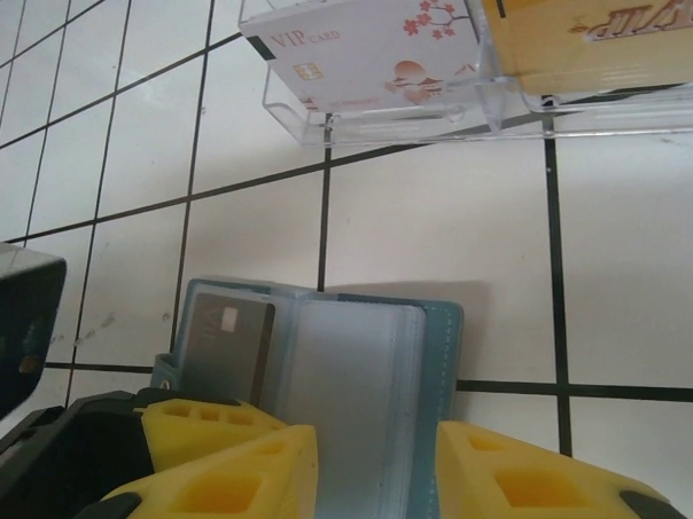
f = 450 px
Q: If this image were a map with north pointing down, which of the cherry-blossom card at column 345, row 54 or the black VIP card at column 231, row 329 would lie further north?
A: The black VIP card.
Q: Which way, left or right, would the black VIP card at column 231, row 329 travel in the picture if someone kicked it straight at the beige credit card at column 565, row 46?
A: Right.
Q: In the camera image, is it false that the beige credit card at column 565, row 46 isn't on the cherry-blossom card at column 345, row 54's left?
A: No.
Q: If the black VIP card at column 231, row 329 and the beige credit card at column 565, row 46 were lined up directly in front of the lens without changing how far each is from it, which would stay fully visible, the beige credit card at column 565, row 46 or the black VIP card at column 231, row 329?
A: The beige credit card.
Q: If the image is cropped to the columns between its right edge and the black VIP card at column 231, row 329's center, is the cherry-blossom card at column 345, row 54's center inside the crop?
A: Yes.
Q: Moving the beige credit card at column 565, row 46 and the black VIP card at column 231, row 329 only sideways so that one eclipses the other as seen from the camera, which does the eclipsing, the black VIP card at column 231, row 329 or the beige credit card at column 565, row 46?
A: The beige credit card.
